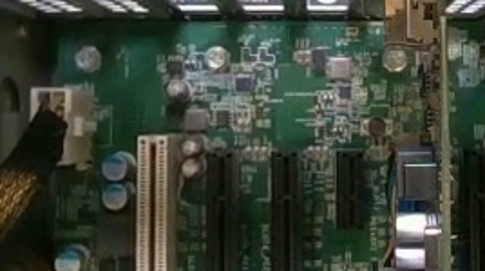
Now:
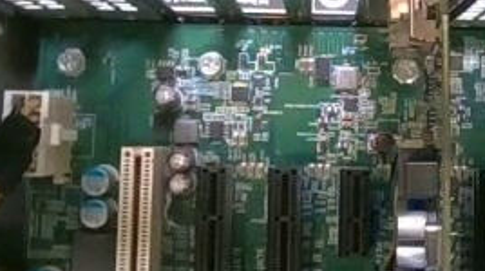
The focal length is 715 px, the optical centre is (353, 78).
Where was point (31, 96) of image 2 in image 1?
[55, 92]
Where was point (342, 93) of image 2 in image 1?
[337, 81]
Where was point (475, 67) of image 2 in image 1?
[457, 56]
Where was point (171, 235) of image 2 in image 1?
[184, 214]
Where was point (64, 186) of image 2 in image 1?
[86, 173]
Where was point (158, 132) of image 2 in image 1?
[169, 121]
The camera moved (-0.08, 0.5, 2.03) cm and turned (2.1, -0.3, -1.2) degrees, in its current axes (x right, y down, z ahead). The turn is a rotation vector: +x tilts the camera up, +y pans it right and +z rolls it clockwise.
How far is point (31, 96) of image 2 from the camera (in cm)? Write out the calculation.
Match in image 1: (55, 92)
Lens distortion: small
With the camera's turn undone = (55, 92) rotated by (-2.1, 0.3, 1.2) degrees = (59, 112)
Shift in x = 59 - 31 = 28 px
Pixels from centre = 59 - 353 = -294 px
Depth = (focal length · move right - pixels from centre · move ahead) / shift = (715 · (-0.08) - (-294) · 2.03) / 28 = (-57.2 - (-596.82)) / 28 = 539.62 / 28 = 19.3 cm
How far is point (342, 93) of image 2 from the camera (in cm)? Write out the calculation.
Match in image 1: (337, 81)
Lens distortion: small
With the camera's turn undone = (337, 81) rotated by (-2.1, 0.3, 1.2) degrees = (340, 107)
Shift in y = 107 - 93 = 14 px
Pixels from centre = 107 - 78 = 29 px
Depth = (focal length · move down - pixels from centre · move ahead) / shift = (715 · 0.5 - 29 · 2.03) / 14 = (357.5 - 58.87) / 14 = 298.63 / 14 = 21.3 cm
